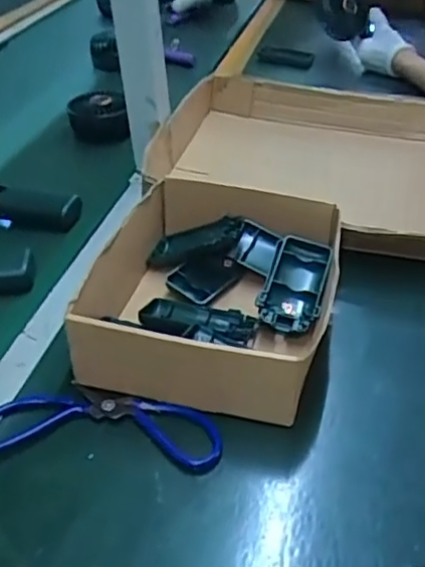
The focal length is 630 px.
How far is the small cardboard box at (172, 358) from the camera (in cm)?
53.6
